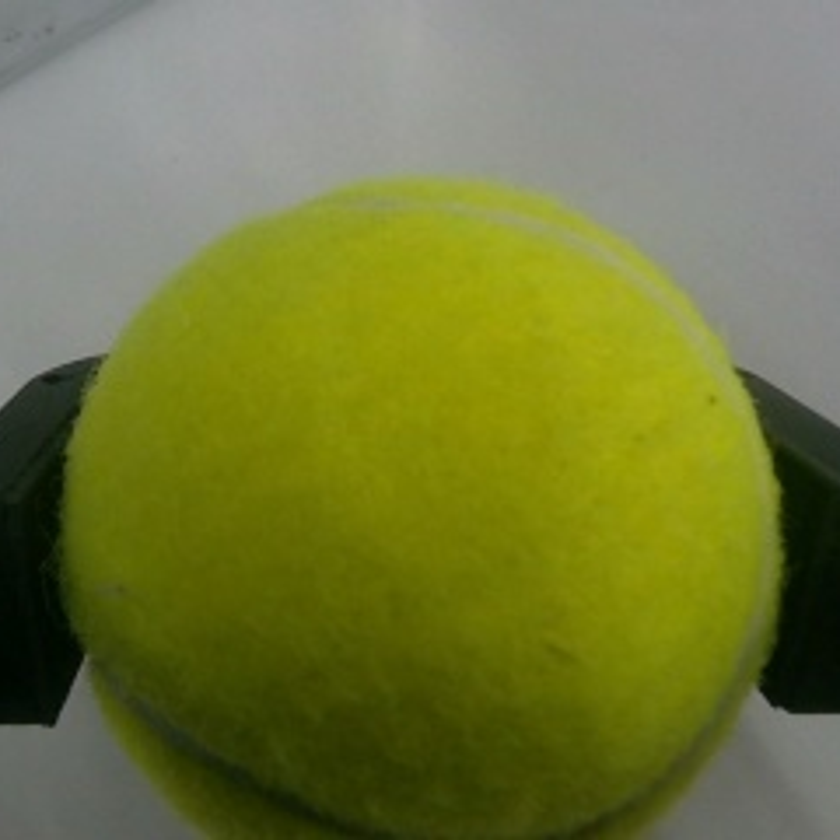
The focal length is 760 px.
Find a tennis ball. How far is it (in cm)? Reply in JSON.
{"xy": [421, 568], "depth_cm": 5.9}
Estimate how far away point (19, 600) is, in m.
0.071
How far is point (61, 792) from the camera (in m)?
0.109
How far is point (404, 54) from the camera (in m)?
0.123
